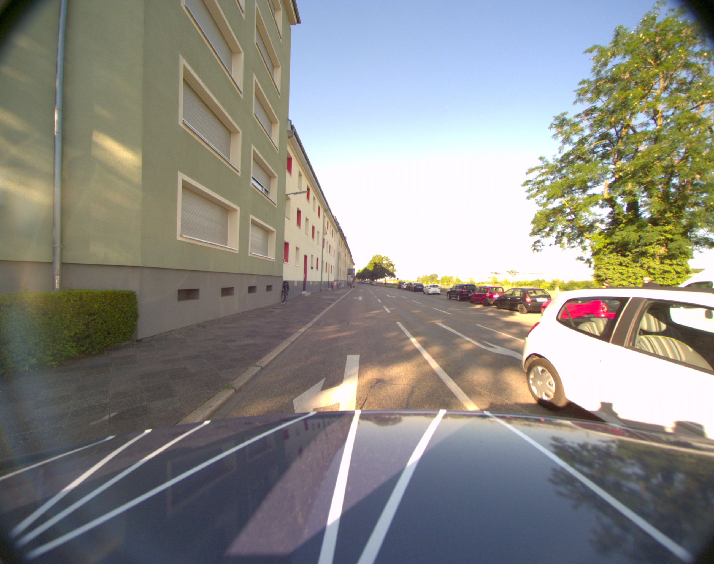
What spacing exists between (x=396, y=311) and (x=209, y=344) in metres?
9.06

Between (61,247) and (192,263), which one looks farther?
(192,263)

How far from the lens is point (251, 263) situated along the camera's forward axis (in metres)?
10.7

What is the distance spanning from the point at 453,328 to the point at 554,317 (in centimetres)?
600

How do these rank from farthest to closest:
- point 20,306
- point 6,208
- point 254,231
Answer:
1. point 254,231
2. point 6,208
3. point 20,306

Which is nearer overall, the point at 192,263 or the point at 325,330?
the point at 192,263

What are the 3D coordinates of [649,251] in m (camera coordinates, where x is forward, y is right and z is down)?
(13.45, 15.60, -1.80)

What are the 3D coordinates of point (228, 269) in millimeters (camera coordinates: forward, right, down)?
(8836, -4583, -542)

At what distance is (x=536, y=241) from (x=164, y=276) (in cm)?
2123

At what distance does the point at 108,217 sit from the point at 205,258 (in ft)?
8.72

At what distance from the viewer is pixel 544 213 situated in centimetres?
1571

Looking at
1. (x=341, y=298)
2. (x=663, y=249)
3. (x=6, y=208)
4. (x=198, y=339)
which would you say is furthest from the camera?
(x=341, y=298)

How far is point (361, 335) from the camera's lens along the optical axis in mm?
7463

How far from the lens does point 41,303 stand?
381 centimetres

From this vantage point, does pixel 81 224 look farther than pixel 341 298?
No

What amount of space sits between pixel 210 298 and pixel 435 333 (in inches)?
283

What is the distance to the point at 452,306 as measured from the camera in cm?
1804

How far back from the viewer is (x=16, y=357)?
3.34 metres

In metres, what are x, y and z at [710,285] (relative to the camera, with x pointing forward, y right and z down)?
(6.14, 8.62, 0.02)

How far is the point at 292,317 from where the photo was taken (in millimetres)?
10797

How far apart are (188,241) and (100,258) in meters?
2.48

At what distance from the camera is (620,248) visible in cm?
1468

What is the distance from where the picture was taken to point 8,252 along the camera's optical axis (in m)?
4.32
